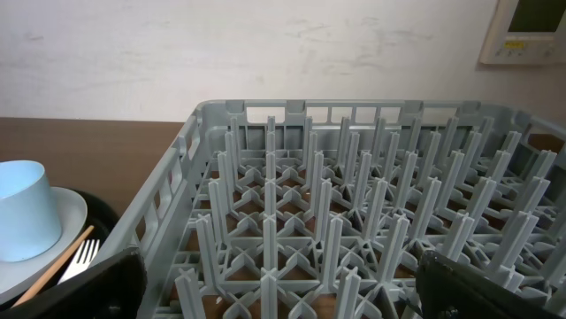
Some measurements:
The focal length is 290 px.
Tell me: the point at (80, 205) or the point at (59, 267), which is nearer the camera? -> The point at (59, 267).
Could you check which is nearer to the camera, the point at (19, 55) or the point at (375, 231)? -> The point at (375, 231).
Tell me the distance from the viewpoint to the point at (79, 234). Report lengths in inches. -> 12.2 inches.
